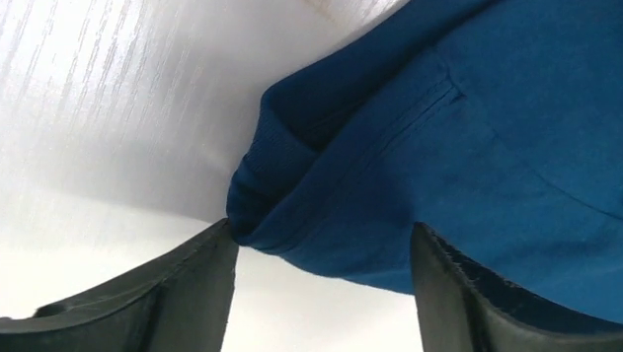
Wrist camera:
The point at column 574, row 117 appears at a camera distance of 138 millimeters.
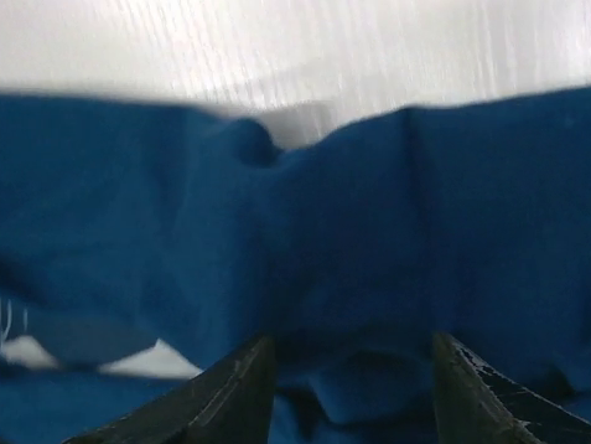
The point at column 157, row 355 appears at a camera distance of 205 millimeters.
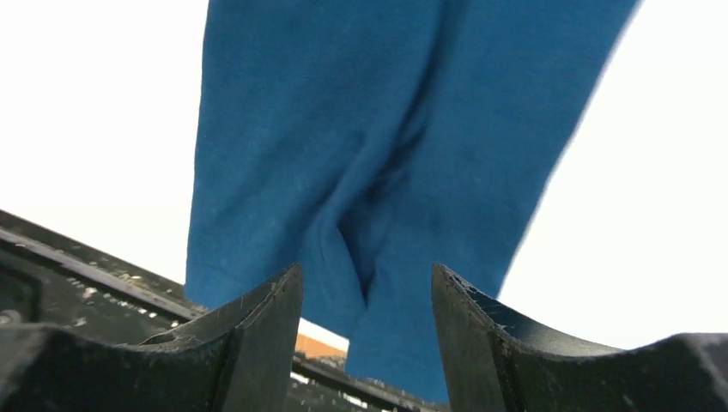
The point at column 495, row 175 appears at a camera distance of 197 millimeters.
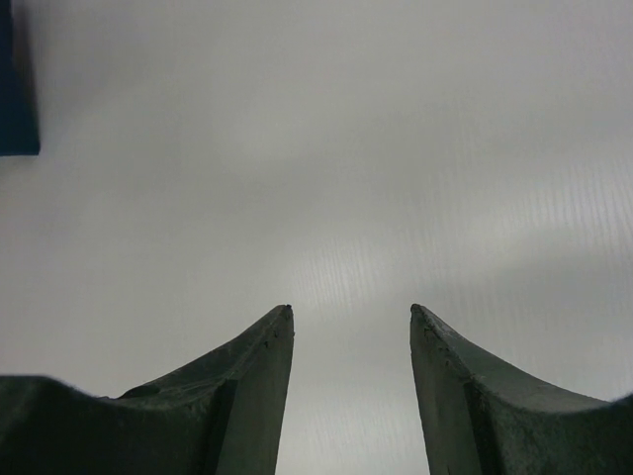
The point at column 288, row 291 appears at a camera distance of 320 millimeters.
